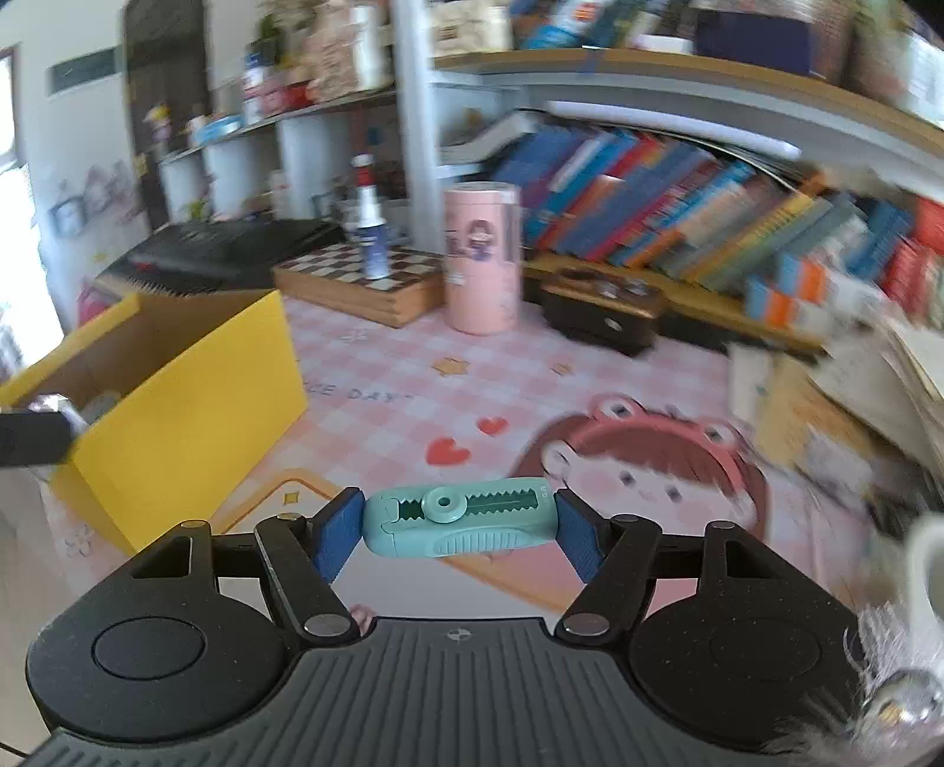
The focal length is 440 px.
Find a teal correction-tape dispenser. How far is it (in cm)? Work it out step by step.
Location: (458, 523)
Opposite edges: (361, 527), (557, 510)
Span in pixels = sqrt((557 - 361)^2 + (527 - 510)^2) = 197 px
Real span ≈ 5.7 cm
Depth = focal length * real span / span in pixels = 440 * 5.7 / 197 = 12.7 cm
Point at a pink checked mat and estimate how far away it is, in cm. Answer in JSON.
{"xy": [384, 390], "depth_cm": 40.7}
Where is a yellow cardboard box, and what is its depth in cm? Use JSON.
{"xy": [177, 425], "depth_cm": 25.0}
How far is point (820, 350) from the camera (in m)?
0.362
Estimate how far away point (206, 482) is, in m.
0.280
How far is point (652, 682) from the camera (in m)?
0.042
